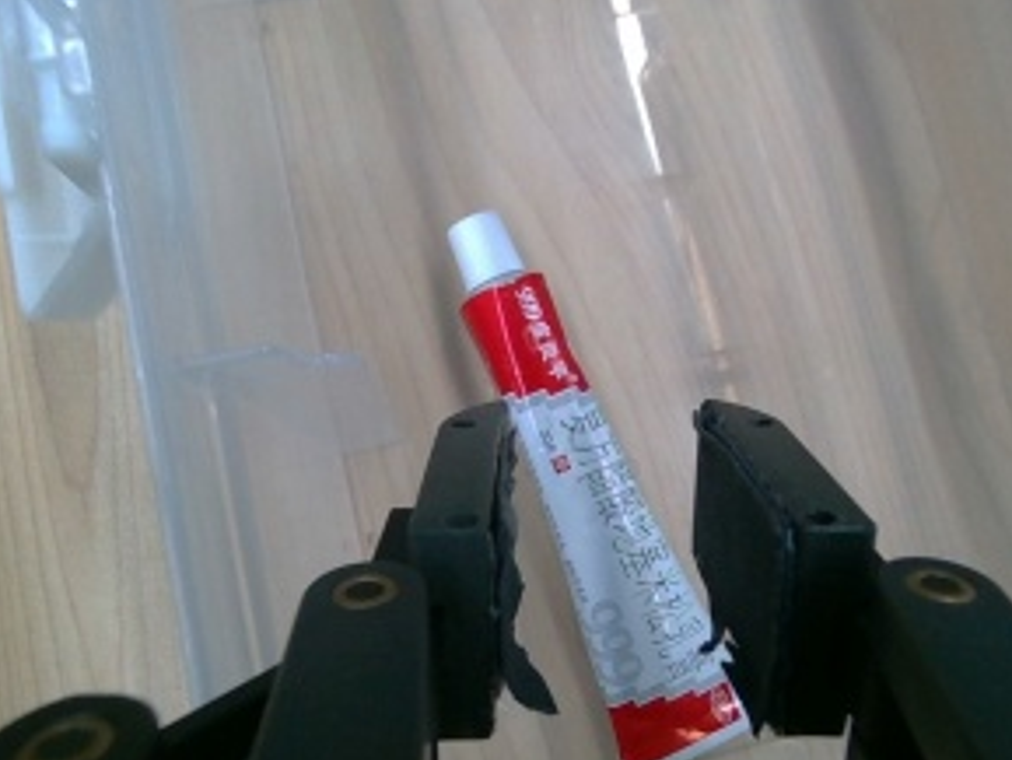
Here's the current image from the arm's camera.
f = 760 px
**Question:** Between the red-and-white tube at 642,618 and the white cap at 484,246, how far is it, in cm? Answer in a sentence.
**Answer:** The red-and-white tube at 642,618 lies at a distance from the white cap at 484,246 of about 8.8cm.

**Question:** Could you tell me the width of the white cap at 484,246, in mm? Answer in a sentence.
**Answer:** The span of the white cap at 484,246 from edge to edge is 13mm.

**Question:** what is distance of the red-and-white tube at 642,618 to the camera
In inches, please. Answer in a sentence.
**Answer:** The distance from the camera to the red-and-white tube at 642,618 is 6.2in.

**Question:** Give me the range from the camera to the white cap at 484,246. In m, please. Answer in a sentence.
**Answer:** Relative to the camera, the white cap at 484,246 sits at a depth of 0.173m.

